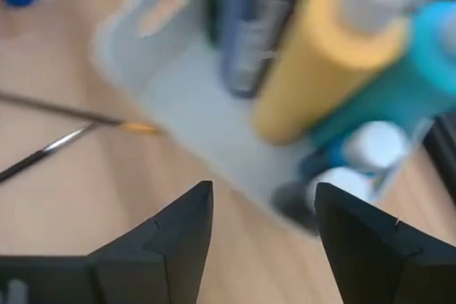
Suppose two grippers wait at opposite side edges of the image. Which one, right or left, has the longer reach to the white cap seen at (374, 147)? left
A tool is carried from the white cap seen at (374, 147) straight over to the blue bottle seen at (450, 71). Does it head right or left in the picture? right
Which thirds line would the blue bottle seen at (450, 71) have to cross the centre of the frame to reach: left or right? left
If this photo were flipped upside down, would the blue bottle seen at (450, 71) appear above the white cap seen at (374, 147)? no
